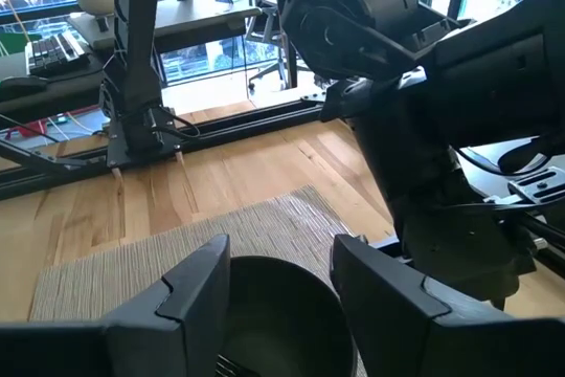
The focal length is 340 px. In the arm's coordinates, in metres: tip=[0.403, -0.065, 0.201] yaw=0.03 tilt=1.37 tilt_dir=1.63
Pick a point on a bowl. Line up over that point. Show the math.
Bowl: at (273, 304)
Spot straight below the gripper: below the picture
Offset right in the picture ≈ -0.017 m
Offset up in the picture ≈ 0.106 m
Picture right, in the arm's axes = (cos(yaw), sin(yaw)) = (cos(0.03), sin(0.03)) = (1.000, 0.030)
Picture up, in the arm's axes = (-sin(yaw), cos(yaw)) = (-0.030, 1.000)
Move = offset right * picture right + offset up * picture up = -0.017 * (1.000, 0.030) + 0.106 * (-0.030, 1.000) = (-0.020, 0.105) m
New position = tip + move = (0.403, -0.065) + (-0.020, 0.105) = (0.383, 0.040) m
Length of the move = sqrt((-0.020)^2 + 0.105^2) = 0.107 m
Lined up before moving (within 0.02 m)? 0.107 >= 0.02, so no
